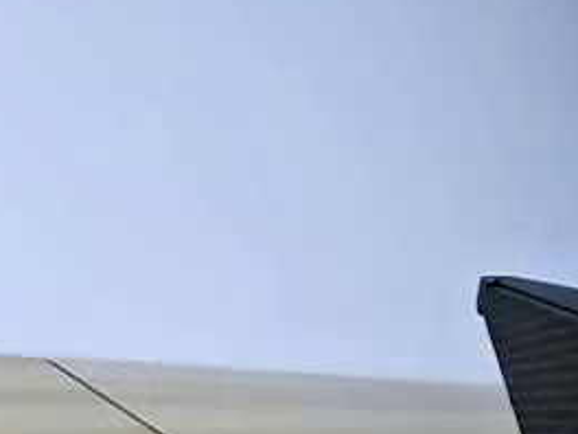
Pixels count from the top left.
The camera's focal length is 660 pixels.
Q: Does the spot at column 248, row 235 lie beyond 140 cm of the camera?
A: No
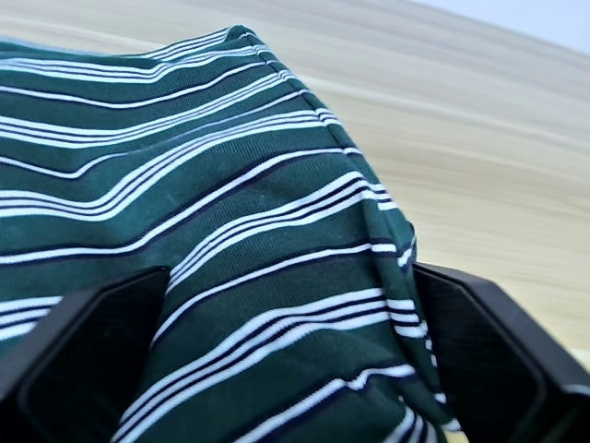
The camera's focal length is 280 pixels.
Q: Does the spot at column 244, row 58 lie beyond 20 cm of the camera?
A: No
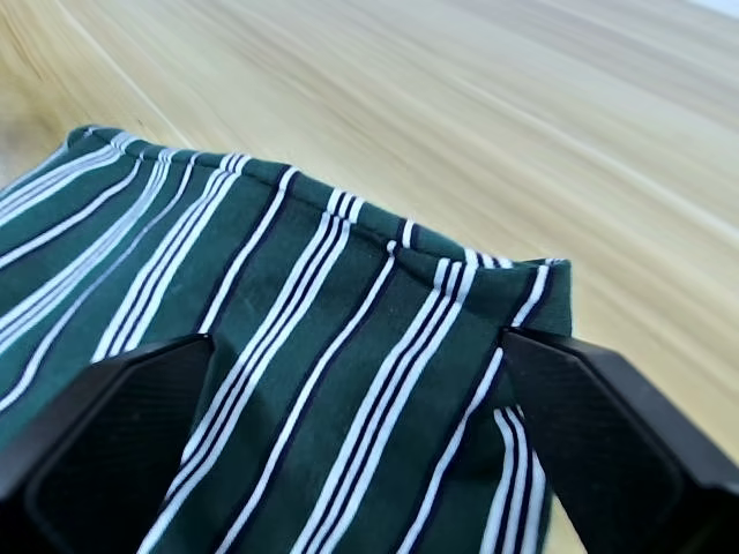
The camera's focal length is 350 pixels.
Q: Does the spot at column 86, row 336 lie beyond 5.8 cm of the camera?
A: Yes
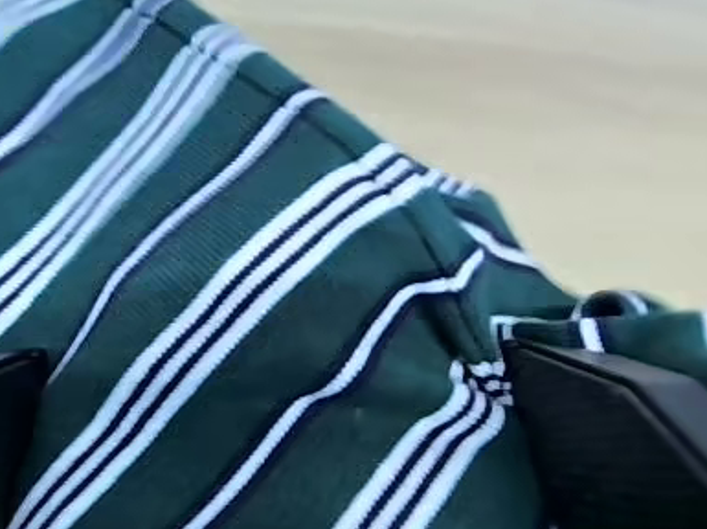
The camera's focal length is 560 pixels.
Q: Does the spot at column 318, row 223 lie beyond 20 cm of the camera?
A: No
